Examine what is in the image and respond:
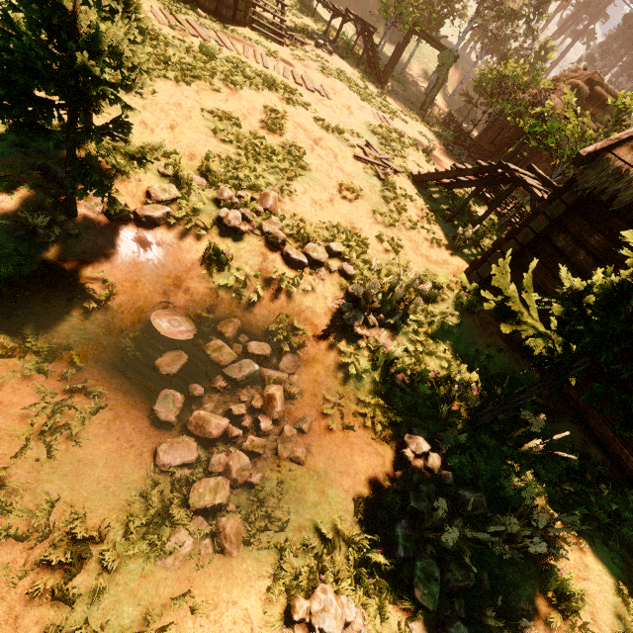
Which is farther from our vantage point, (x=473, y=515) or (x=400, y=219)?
(x=400, y=219)

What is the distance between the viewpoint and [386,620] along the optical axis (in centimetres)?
389

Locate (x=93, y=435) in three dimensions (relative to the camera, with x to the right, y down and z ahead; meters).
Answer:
(-2.88, 1.54, 4.09)

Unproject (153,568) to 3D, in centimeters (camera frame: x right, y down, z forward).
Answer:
(-179, 277, 348)

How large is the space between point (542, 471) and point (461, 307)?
370 centimetres

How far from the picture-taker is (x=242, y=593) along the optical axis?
3531 millimetres

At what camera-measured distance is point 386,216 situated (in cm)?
927

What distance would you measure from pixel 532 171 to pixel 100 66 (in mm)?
10933

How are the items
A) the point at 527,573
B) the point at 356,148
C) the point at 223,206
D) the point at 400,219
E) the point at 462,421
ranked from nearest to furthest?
the point at 527,573, the point at 462,421, the point at 223,206, the point at 400,219, the point at 356,148

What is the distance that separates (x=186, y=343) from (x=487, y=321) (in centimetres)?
696

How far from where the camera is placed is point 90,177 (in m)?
4.21

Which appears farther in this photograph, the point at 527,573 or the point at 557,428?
the point at 557,428

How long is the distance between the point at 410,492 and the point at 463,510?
95 centimetres

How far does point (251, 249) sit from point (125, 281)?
2.42 meters

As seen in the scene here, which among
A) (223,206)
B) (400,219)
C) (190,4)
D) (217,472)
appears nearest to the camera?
(217,472)

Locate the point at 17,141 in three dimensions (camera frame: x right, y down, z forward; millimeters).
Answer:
(-5070, -2958, 5363)

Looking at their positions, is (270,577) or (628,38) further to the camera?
(628,38)

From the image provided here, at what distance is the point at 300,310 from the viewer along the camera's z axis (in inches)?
266

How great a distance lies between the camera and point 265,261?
261 inches

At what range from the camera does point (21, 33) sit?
122 inches

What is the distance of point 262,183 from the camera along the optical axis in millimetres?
7656

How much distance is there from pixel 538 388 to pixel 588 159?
4.47m

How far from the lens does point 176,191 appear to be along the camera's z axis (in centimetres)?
640
